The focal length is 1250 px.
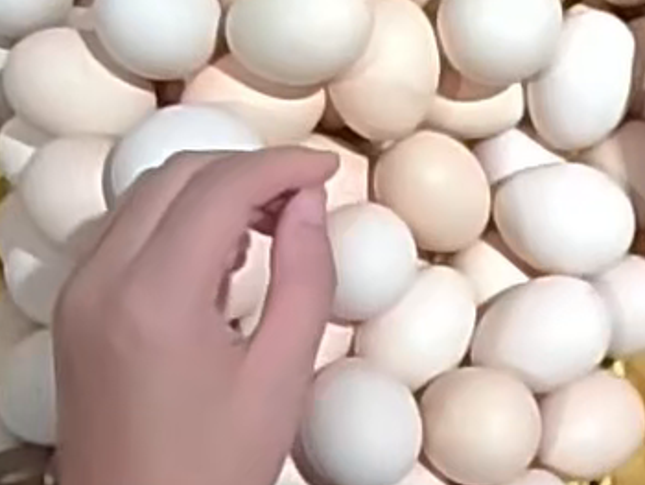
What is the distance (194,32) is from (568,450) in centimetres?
20.8

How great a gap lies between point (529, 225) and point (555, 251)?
0.014 m

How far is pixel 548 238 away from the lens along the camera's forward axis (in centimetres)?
47.9

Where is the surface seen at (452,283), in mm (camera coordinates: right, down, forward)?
(51, 16, 486)

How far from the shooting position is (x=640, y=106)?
49.8cm

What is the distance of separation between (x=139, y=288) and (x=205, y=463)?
48mm

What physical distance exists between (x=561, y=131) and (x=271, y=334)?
0.198m

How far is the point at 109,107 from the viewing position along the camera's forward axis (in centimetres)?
46.3

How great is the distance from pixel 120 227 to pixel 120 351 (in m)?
0.038

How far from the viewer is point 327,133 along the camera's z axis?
0.477 metres

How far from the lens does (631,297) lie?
483 mm

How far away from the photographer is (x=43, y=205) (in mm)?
436

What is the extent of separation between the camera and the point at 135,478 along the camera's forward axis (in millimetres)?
317

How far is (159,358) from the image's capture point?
315 millimetres

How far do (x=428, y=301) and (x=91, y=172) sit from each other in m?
0.138

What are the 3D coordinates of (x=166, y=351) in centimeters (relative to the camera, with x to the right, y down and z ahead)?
(-3.9, 2.7, 31.5)

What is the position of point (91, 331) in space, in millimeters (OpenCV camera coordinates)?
(-59, 23, 322)

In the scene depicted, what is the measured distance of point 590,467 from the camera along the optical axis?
1.540ft
